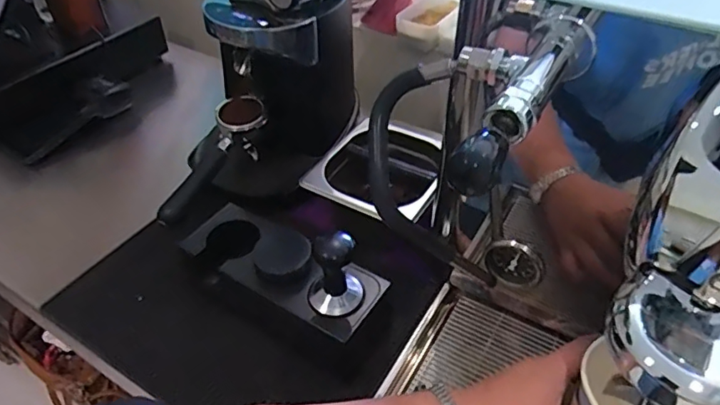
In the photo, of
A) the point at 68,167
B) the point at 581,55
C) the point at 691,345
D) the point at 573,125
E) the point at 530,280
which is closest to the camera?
the point at 581,55

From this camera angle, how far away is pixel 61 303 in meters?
0.664

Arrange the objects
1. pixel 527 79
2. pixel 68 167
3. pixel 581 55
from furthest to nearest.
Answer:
pixel 68 167 > pixel 581 55 > pixel 527 79

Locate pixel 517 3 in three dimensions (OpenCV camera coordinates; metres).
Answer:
(0.112, -0.142, 0.379)

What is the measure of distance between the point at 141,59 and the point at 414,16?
56.3 cm

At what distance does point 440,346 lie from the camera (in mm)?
506

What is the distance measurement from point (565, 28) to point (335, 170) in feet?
1.393

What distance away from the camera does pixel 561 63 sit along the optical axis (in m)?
0.330

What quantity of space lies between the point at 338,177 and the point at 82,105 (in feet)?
1.886

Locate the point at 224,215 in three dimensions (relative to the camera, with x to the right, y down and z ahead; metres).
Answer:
(-0.168, 0.016, 0.654)

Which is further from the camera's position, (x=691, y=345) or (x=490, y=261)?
(x=490, y=261)

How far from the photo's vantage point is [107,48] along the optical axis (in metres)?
1.026

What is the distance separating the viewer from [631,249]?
332 millimetres

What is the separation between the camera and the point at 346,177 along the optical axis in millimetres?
750

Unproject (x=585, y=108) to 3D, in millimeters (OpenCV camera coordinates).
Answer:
(361, -150, 851)

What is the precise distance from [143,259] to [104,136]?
1.430ft

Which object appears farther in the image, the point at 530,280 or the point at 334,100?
the point at 334,100

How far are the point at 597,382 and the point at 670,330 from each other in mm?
76

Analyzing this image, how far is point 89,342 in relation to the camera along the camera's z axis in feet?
2.095

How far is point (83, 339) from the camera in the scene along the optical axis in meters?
0.639

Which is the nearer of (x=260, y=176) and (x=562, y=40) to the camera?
(x=562, y=40)

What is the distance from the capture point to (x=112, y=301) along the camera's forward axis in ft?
2.161

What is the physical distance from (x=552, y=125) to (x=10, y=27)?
0.967 m
